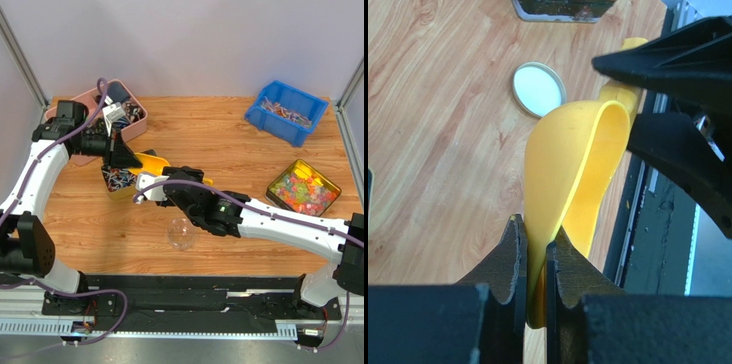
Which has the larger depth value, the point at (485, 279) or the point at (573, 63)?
point at (573, 63)
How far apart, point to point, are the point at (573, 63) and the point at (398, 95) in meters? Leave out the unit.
0.280
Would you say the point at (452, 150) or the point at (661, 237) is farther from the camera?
point at (661, 237)
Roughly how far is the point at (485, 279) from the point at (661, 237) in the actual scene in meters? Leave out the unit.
0.487
